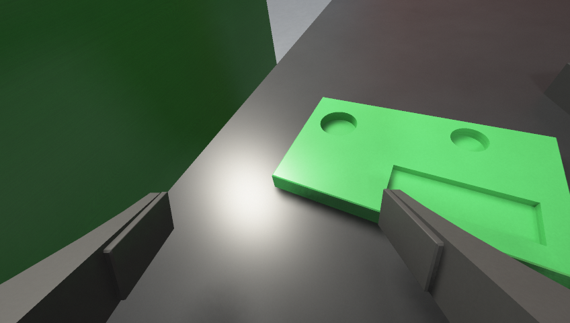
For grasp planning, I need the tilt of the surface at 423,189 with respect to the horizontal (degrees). 0
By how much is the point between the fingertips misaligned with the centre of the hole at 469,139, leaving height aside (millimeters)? 106
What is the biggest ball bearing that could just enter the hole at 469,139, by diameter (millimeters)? 17
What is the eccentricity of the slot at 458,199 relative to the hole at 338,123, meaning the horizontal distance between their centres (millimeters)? 71
